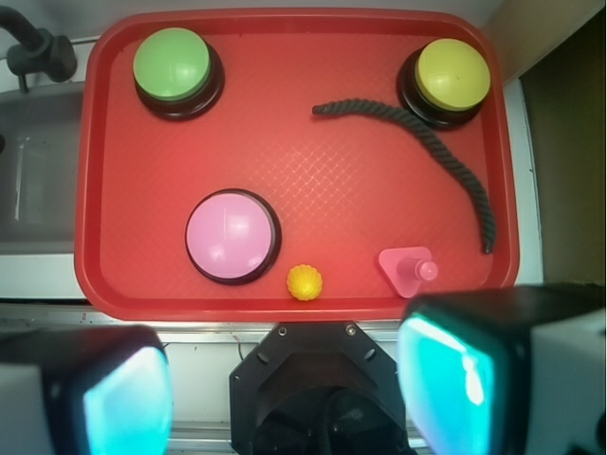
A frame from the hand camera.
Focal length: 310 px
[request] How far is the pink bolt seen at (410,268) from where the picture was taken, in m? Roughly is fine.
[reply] 0.27 m
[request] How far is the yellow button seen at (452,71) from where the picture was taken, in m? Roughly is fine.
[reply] 0.27 m
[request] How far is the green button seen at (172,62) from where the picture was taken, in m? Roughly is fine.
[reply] 0.26 m
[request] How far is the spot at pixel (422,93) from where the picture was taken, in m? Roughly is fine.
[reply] 0.28 m
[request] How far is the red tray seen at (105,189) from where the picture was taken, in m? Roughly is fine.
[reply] 0.29 m
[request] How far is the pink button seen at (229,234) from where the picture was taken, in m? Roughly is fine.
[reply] 0.25 m
